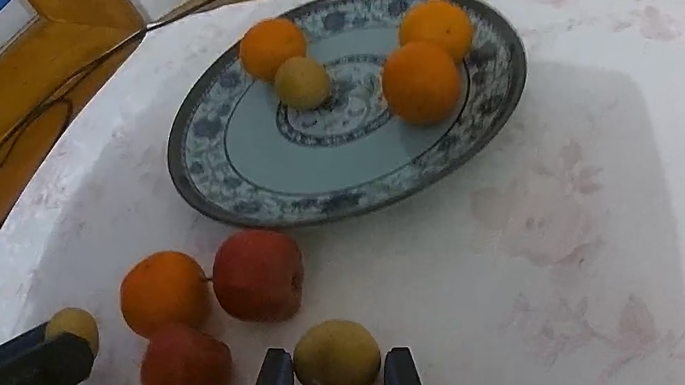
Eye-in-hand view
The depth of the blue patterned plate at pixel (248, 159) is 195mm.
The physical width of the red fruit at pixel (260, 265) comes out to 31mm.
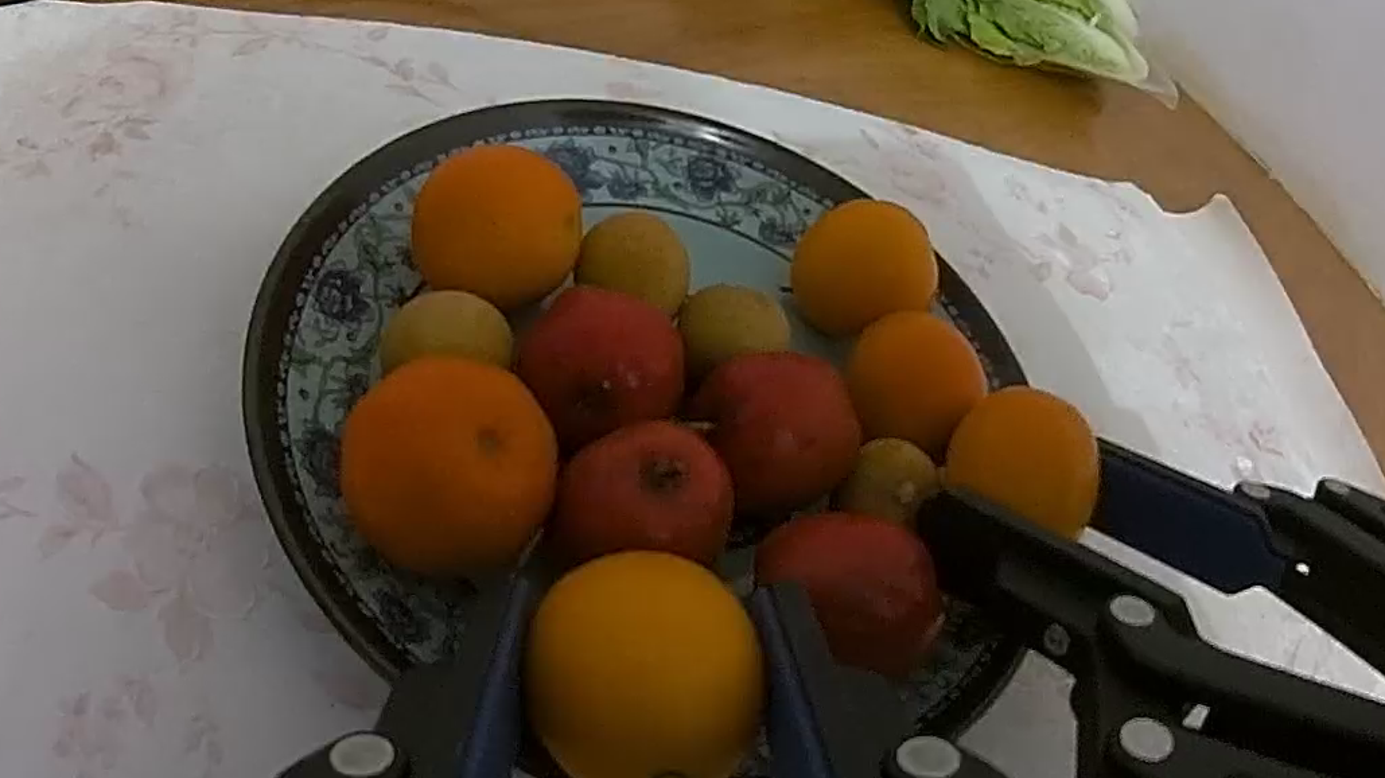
The depth of the blue-patterned plate at pixel (739, 194) is 221mm.
The physical width of the orange at pixel (448, 448) comes out to 33mm.
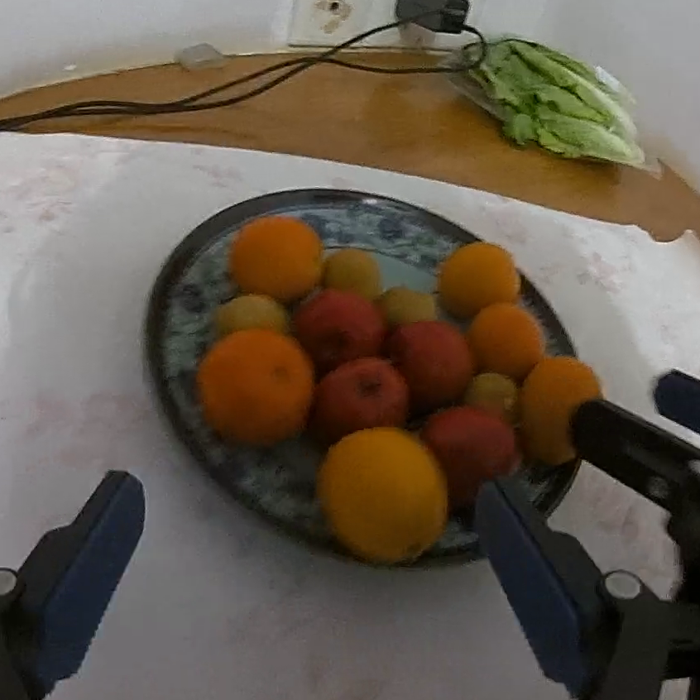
The depth of the blue-patterned plate at pixel (409, 239) is 241mm.
